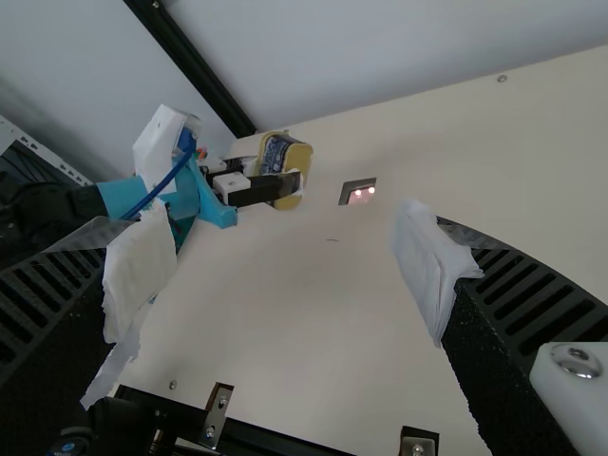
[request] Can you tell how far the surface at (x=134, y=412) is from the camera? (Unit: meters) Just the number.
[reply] 0.564
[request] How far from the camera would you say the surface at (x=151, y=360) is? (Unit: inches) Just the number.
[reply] 25.5
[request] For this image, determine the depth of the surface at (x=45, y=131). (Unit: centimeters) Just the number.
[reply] 124.0
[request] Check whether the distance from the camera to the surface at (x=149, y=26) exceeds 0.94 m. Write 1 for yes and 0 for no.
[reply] 0
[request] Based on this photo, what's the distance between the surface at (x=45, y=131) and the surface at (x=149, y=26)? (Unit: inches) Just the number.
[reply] 30.6
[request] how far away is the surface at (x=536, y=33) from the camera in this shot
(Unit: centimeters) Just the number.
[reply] 59.3
